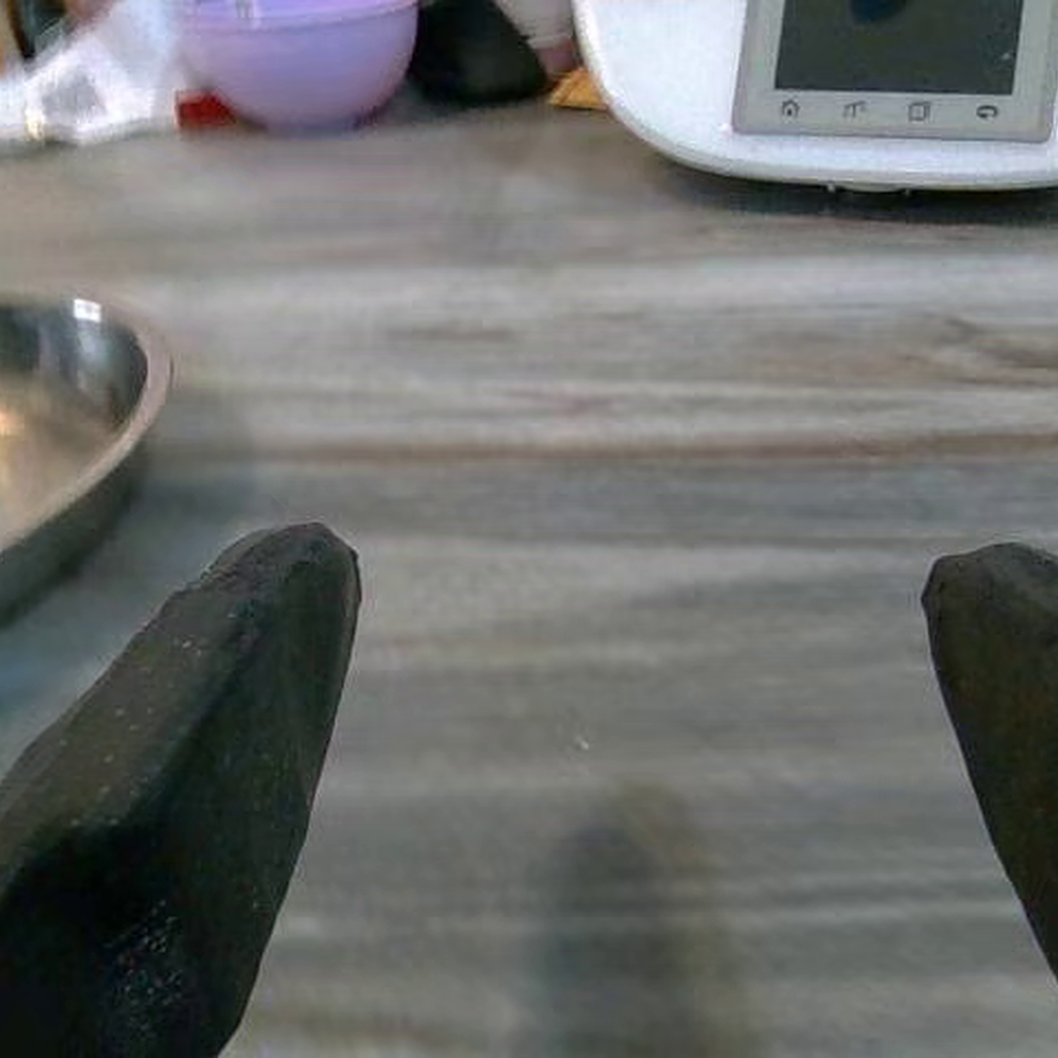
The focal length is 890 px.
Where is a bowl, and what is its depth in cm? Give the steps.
Pixel: (292, 65)
Edge pixels: (188, 65), (408, 65)
Size in the image = 408 - 188 = 220 px
Real size ≈ 12.6 cm
Distance from the camera = focal length × real size / size in the image = 890 × 12.6 / 220 = 51.0 cm
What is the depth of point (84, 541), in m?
0.20
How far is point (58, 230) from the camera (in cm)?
40.4
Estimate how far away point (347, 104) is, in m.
0.51
